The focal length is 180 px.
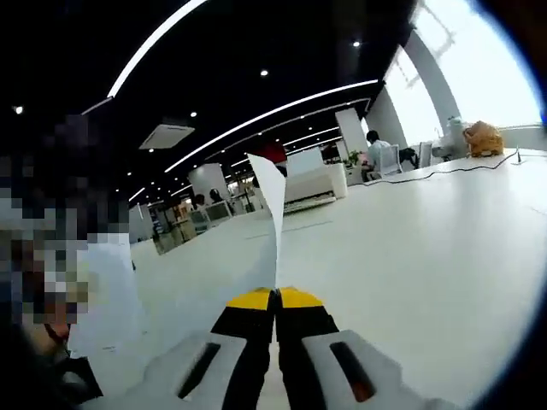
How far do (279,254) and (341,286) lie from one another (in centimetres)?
18.6

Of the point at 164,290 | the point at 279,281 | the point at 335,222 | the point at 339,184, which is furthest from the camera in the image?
the point at 339,184

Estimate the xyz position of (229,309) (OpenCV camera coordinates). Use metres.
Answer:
(-0.023, 0.052, 0.079)

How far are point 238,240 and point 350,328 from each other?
514 millimetres

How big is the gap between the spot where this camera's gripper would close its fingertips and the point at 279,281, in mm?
143

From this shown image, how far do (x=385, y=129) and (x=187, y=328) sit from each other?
19.226 feet

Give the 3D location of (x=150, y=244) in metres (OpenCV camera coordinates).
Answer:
(-1.506, 0.455, 1.801)

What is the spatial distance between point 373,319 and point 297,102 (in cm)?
431.7

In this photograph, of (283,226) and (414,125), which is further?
(414,125)

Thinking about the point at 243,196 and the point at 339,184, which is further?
the point at 243,196

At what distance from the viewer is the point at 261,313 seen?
77 millimetres

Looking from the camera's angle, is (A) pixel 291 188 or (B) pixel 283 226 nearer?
(B) pixel 283 226

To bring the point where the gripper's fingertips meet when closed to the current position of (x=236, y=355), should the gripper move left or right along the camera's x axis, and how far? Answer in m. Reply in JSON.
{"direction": "left", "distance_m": 0.024}

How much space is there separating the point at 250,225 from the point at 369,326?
689mm

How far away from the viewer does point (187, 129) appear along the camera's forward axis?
3.004 m

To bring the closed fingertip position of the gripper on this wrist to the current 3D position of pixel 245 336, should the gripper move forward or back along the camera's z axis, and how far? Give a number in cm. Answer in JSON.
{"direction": "back", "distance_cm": 7.0}

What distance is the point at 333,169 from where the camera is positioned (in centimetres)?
71.1

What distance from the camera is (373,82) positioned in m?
3.019

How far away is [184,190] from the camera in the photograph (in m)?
5.192

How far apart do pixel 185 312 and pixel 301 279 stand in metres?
0.189

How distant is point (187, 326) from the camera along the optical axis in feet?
0.605

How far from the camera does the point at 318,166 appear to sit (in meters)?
0.990

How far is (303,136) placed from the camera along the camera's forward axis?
5748 mm

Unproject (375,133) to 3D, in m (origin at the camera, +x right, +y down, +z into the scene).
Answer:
(1.652, -1.203, 2.410)

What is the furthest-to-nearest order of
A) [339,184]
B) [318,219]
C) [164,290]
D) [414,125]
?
[414,125], [339,184], [318,219], [164,290]

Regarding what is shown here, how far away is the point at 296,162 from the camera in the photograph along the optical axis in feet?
3.489

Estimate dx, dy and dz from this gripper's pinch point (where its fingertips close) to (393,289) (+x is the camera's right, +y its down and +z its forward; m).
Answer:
(0.117, 0.033, 0.020)
